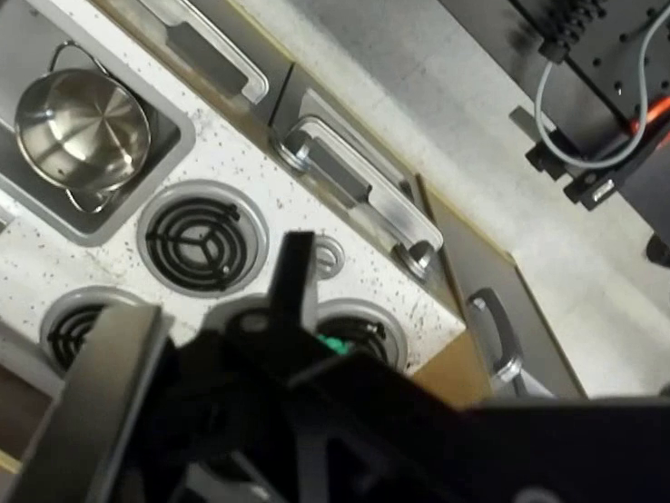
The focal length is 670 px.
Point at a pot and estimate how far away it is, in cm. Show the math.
Location: (82, 133)
Edge pixels: (32, 82), (130, 180)
Apparent size = sqrt((130 - 32)^2 + (180 - 82)^2) = 139 px
Actual size: about 12.9 cm
Distance from the camera = focal length * actual size / apparent size = 670 * 12.9 / 139 = 62.2 cm
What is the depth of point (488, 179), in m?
1.31
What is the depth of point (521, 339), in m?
0.87
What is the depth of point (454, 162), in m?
1.30
